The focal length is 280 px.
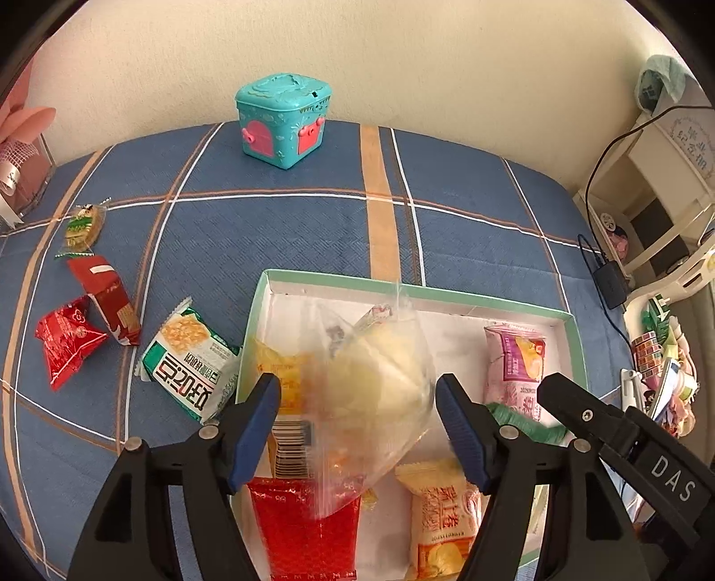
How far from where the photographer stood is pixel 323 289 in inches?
7.60

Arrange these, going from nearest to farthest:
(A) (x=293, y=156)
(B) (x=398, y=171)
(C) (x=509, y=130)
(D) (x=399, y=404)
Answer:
(D) (x=399, y=404), (A) (x=293, y=156), (B) (x=398, y=171), (C) (x=509, y=130)

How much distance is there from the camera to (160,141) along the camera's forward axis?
253 mm

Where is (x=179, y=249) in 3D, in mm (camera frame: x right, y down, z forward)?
(-150, -48, 197)

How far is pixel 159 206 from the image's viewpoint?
21.0 cm

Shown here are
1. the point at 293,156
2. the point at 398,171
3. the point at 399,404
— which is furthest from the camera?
the point at 398,171

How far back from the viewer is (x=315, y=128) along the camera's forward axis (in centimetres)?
24.5

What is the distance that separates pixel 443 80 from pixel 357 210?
0.872ft

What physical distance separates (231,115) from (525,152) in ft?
1.627

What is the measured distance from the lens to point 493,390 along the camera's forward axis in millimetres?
185

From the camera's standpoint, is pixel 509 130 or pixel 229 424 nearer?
pixel 229 424

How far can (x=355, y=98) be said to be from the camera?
309mm

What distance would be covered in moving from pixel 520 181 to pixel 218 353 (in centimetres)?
45.9

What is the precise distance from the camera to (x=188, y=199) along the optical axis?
0.219m

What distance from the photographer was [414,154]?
307 mm

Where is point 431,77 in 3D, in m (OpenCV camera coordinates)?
(0.106, -0.320, 0.275)

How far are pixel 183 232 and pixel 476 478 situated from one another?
0.856 feet

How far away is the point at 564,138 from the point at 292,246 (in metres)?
0.523

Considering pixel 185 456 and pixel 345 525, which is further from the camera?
pixel 345 525

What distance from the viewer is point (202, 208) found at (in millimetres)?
217

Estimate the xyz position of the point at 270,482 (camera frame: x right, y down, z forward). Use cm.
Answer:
(-4.0, 8.2, 10.5)

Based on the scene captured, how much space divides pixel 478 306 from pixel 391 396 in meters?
0.142

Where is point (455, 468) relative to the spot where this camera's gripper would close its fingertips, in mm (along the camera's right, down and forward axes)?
(65, 70, 18)

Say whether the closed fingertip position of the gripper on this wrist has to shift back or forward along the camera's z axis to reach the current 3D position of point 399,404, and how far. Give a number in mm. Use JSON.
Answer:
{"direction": "back", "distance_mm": 29}

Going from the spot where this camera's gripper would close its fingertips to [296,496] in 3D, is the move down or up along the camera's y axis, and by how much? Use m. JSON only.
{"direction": "down", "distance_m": 0.054}

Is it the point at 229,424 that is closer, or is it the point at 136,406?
the point at 229,424

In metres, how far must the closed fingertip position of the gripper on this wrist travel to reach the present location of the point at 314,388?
0.021
